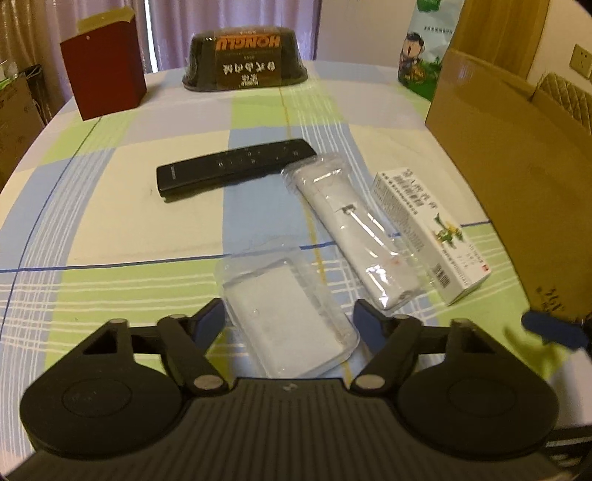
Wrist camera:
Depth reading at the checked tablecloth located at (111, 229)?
20.5 centimeters
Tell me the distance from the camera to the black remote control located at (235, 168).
23.8 centimeters
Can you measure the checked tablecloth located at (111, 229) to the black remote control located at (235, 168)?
12.5 centimeters
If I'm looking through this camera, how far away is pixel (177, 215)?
21.8 centimeters
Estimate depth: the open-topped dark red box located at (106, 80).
28.7 centimeters
